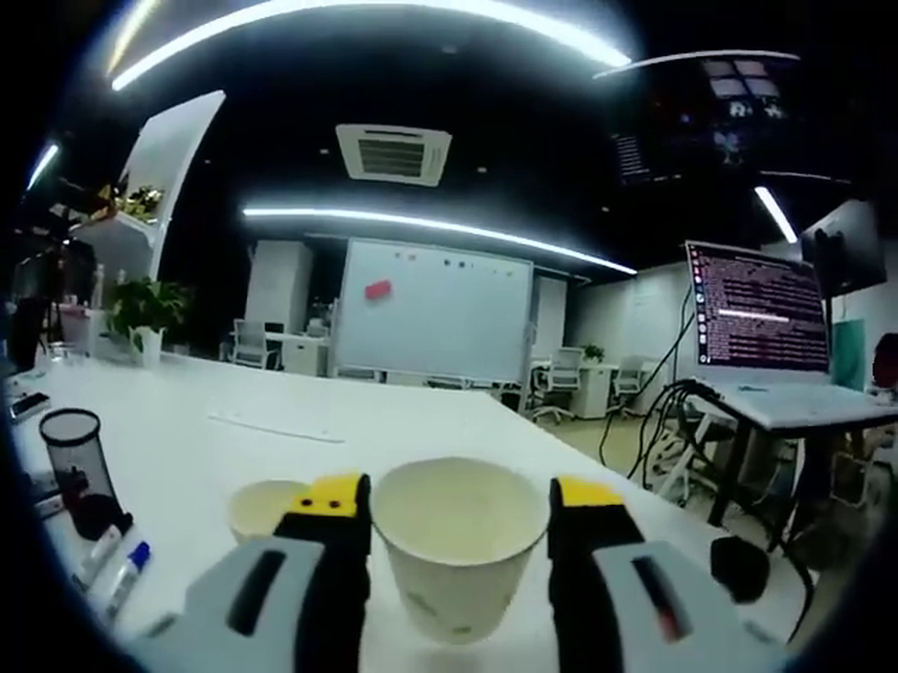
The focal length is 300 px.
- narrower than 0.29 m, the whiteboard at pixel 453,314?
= no
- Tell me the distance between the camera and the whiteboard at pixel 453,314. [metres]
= 1.34
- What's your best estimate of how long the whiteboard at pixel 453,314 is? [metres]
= 0.88
